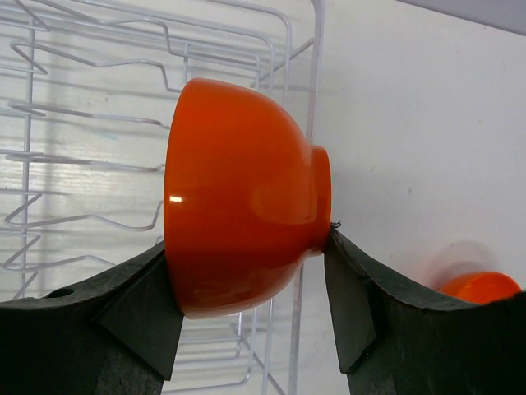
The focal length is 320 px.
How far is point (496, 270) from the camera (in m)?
0.402
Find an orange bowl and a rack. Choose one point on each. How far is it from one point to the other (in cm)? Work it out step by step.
Orange bowl: pixel (247, 184), depth ~ 10.6 cm
Rack: pixel (95, 70), depth ~ 26.5 cm
Difference across the image ~ 16.9 cm
Depth difference = 26.5 - 10.6 = 15.9 cm
Total distance = sqrt(difference across the image**2 + depth difference**2) = sqrt(16.9**2 + 15.9**2) = 23.2 cm
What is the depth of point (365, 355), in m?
0.083
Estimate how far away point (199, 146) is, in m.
0.104
